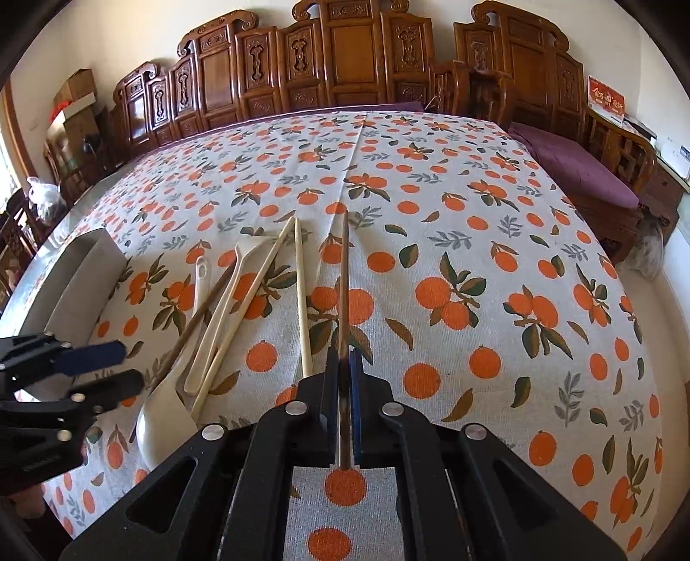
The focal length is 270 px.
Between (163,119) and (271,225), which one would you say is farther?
(163,119)

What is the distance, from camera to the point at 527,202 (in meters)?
0.237

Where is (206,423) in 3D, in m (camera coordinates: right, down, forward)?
(-0.082, 0.079, 0.130)

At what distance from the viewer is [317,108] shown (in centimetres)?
100.5

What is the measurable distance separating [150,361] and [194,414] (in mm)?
66

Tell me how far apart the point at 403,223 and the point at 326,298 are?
10.0 cm

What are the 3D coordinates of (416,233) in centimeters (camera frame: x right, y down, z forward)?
(6.1, -4.9, 21.4)

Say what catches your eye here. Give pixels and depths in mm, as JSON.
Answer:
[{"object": "woven tablecloth", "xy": [496, 242], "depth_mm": 200}]

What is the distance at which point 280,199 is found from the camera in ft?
0.885

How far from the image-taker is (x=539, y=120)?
780mm

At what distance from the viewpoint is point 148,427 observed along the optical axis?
0.103 metres

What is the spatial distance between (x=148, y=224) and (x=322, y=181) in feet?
0.826

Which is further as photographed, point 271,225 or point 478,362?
point 271,225

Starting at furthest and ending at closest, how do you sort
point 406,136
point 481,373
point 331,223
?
1. point 406,136
2. point 331,223
3. point 481,373

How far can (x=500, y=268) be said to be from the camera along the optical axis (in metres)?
0.182

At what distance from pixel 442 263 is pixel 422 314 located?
49mm

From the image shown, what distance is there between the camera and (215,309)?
18.2cm

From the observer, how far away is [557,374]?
0.123m
